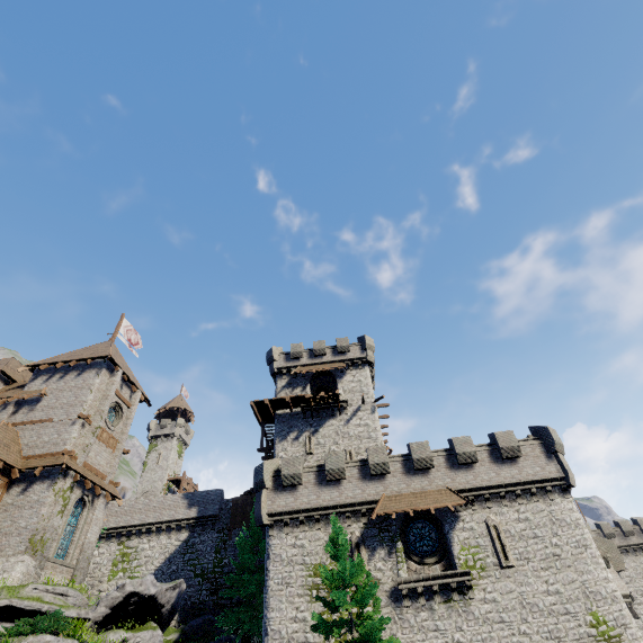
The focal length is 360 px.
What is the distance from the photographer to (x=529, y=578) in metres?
19.3

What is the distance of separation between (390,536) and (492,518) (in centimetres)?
648

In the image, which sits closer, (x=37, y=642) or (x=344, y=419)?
(x=37, y=642)

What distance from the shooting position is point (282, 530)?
893 inches

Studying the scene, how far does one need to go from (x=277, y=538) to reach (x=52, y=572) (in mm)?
13695

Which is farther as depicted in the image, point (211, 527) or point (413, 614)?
point (211, 527)

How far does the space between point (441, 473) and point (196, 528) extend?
26059 millimetres

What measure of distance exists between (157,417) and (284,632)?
207 ft

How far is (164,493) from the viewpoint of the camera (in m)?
62.0

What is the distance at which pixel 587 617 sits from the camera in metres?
17.9

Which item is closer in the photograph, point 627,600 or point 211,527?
point 627,600

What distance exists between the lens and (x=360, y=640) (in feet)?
51.0

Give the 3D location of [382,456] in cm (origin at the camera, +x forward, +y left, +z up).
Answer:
(2433, -425, -949)

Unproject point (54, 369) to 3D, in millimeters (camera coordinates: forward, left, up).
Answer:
(30365, 21795, -4213)

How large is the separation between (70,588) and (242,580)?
11396mm

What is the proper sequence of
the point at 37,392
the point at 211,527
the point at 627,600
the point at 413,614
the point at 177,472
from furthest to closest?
1. the point at 177,472
2. the point at 211,527
3. the point at 37,392
4. the point at 627,600
5. the point at 413,614

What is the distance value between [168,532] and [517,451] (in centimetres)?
3336

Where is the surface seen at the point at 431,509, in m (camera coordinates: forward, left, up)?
(21.33, -6.79, -11.64)

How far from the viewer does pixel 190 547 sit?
34535mm

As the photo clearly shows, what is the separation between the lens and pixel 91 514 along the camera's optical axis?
85.3 ft

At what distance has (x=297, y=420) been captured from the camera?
3413 centimetres

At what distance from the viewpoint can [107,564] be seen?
3444 centimetres

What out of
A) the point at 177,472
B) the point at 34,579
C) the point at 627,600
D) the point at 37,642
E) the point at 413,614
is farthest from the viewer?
the point at 177,472
